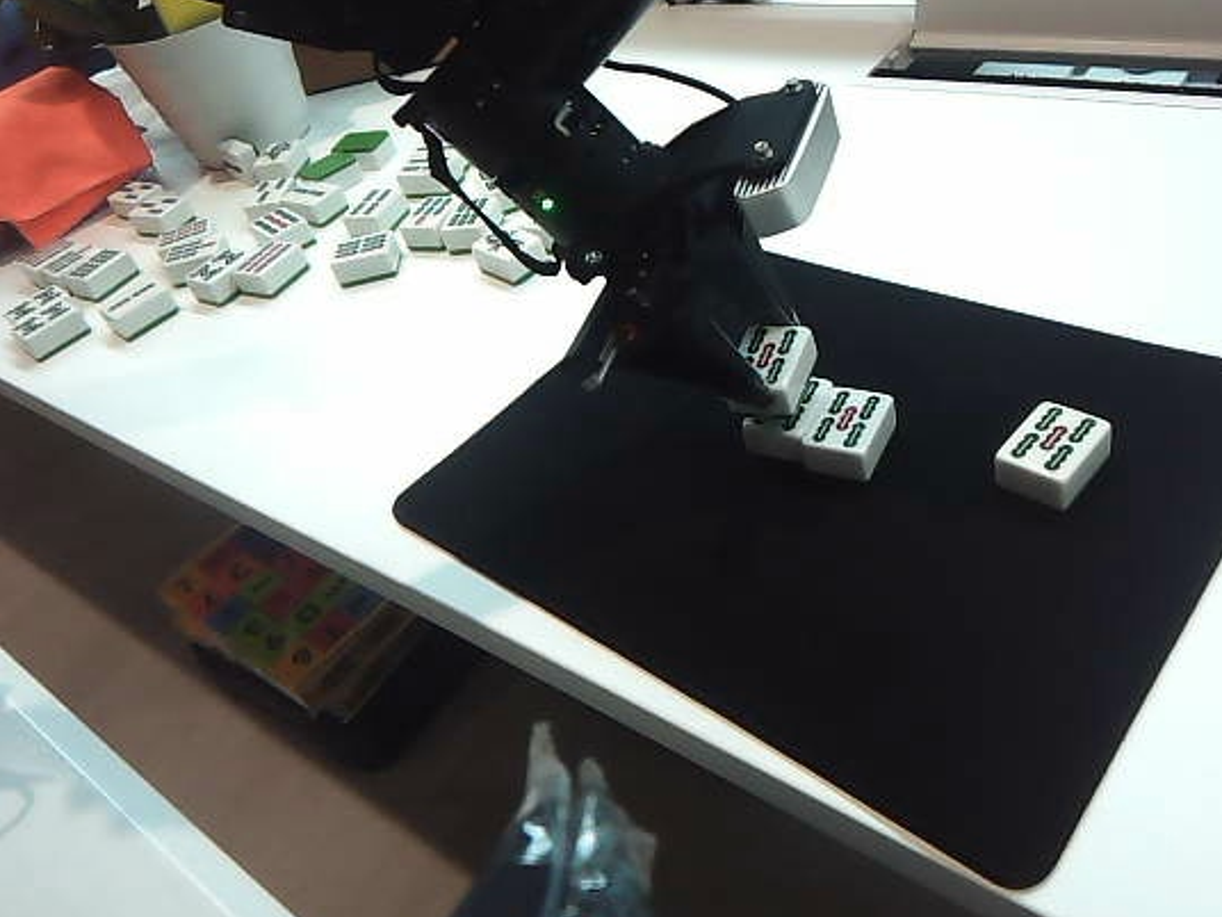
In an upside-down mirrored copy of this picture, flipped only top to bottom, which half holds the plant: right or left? left
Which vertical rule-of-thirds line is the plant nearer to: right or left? left
